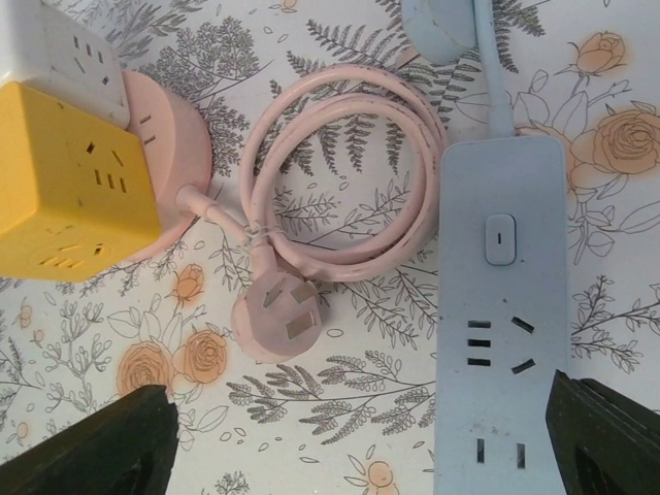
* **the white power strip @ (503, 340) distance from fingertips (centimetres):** 7.0
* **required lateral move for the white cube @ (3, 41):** left
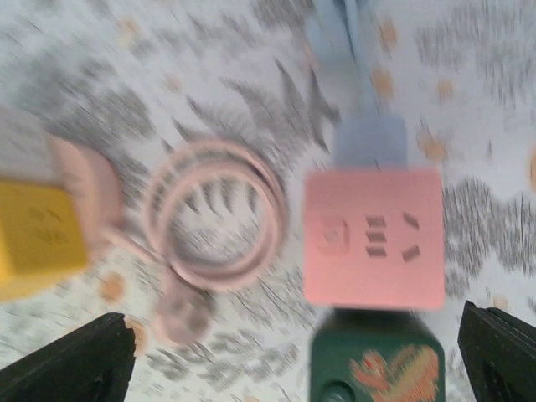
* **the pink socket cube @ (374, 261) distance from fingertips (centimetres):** 6.6
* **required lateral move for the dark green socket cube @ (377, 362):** right
